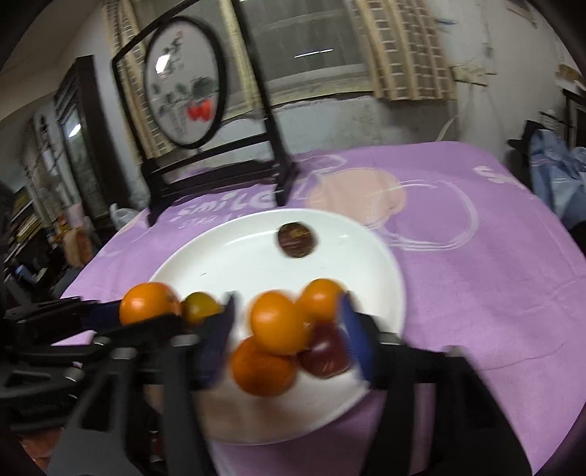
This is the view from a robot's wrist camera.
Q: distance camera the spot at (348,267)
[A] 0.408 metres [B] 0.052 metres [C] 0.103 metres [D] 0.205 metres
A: [D] 0.205 metres
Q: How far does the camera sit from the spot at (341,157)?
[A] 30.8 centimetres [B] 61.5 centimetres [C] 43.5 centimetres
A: [C] 43.5 centimetres
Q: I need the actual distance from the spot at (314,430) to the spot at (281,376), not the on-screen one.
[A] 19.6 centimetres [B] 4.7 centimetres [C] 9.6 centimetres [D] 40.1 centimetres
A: [B] 4.7 centimetres
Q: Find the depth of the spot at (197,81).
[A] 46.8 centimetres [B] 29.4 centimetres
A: [B] 29.4 centimetres
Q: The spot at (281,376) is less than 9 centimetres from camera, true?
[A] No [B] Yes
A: [A] No
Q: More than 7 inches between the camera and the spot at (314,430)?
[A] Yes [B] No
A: [B] No
